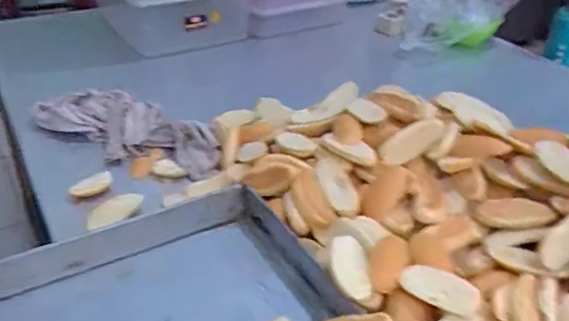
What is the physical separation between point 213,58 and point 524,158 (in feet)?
2.453

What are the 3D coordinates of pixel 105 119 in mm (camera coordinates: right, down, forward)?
(-297, -68, 909)

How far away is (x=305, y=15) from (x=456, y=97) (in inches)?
22.83

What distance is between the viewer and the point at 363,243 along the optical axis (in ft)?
1.999

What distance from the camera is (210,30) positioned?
1.199 m

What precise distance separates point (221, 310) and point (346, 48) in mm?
897

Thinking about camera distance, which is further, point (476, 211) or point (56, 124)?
point (56, 124)

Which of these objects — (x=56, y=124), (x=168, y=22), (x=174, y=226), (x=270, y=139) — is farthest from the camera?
(x=168, y=22)

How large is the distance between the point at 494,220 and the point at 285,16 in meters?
0.758

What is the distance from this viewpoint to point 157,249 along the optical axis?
683 millimetres

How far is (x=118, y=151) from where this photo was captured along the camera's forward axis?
2.791 ft

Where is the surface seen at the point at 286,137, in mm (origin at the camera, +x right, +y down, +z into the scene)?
(3, -34, 815)

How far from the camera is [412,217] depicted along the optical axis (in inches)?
26.39

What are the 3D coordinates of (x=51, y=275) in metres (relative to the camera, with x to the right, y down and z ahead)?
(-0.268, 0.133, 0.631)

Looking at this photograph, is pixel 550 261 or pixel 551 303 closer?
pixel 551 303

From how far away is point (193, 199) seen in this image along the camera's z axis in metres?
0.703

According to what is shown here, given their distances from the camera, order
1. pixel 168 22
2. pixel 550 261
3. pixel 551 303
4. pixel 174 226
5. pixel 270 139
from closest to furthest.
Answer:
pixel 551 303, pixel 550 261, pixel 174 226, pixel 270 139, pixel 168 22

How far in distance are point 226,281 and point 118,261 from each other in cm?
13.5

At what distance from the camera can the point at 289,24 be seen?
50.41 inches

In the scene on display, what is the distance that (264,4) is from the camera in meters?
1.226

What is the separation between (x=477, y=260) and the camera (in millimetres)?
653

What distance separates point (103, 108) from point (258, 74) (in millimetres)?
490
